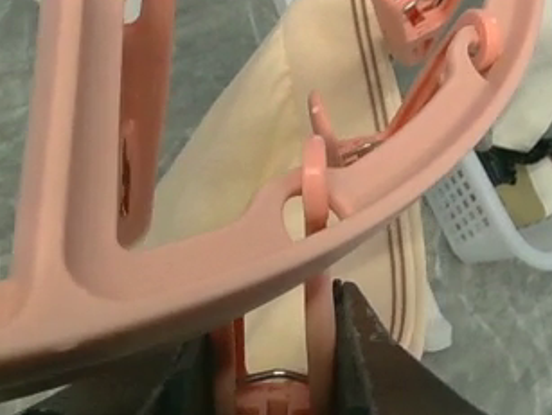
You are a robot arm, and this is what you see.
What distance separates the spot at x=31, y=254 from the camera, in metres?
Around 0.081 m.
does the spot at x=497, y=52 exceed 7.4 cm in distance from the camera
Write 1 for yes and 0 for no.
1
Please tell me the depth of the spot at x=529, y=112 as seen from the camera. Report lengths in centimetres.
Around 59.2 cm.
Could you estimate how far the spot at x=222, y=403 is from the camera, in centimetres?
Around 12.0 cm.
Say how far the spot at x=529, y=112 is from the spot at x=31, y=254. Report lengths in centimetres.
Around 57.3 cm.
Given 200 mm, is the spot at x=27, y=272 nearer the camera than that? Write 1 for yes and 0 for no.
1
